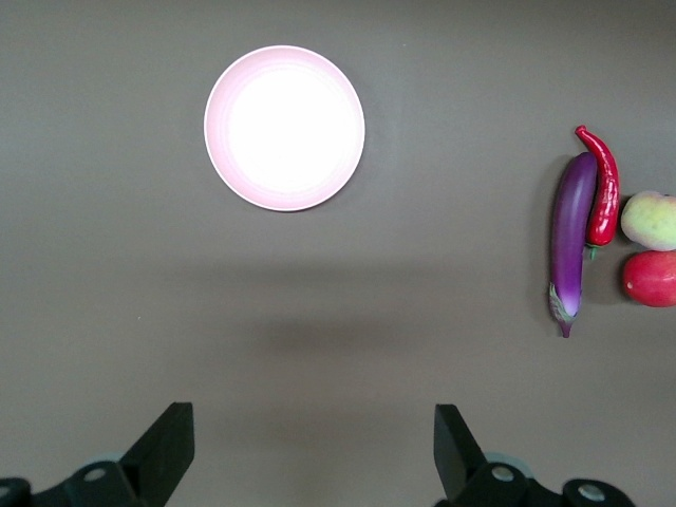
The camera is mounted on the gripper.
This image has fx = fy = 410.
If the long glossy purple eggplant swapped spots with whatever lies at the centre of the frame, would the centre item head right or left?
right
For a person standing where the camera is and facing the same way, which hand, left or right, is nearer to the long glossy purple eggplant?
right
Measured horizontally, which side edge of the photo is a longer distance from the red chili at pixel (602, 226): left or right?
left
